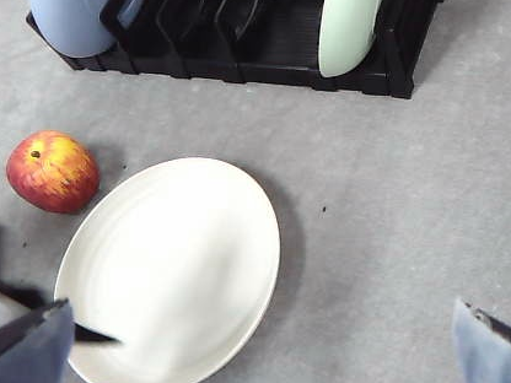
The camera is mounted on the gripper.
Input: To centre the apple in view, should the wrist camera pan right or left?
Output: Left.
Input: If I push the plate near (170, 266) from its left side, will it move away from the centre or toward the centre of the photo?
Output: Toward the centre.
